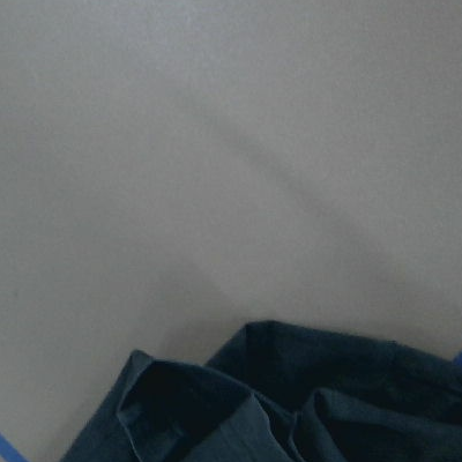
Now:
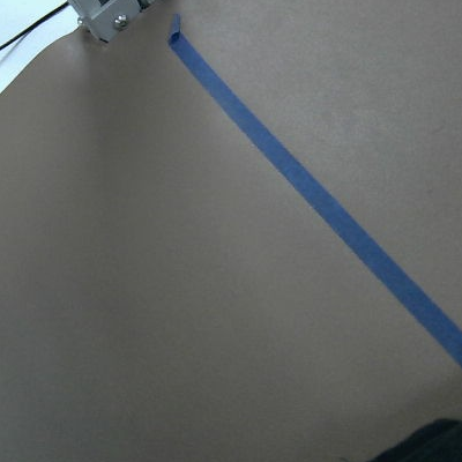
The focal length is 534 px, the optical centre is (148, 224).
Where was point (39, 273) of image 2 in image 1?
out of view
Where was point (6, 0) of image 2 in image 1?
out of view
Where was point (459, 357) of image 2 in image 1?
out of view
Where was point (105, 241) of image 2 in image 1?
out of view
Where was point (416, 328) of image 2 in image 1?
out of view
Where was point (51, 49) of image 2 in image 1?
out of view
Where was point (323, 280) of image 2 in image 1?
out of view
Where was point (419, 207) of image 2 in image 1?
out of view
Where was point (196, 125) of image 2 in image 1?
out of view
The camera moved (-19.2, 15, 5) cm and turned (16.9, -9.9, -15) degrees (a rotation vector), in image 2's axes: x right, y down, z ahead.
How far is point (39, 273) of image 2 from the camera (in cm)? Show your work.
Same point in image 1: out of view, so can't triangulate
Depth by eye ≈ 29.5 cm
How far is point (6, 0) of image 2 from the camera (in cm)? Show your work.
Same point in image 1: out of view, so can't triangulate
Depth by eye ≈ 54.1 cm
